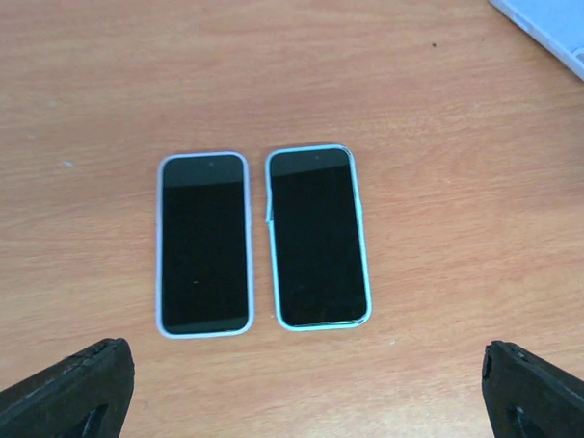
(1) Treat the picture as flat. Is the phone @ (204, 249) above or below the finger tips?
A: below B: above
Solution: B
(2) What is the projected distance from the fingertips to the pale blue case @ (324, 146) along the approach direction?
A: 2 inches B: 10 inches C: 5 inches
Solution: B
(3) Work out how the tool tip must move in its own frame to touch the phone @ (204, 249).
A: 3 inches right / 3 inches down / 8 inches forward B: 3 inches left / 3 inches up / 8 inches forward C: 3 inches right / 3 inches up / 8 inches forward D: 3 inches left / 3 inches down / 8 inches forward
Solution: D
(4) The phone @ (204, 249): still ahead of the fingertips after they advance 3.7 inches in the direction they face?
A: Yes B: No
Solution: A
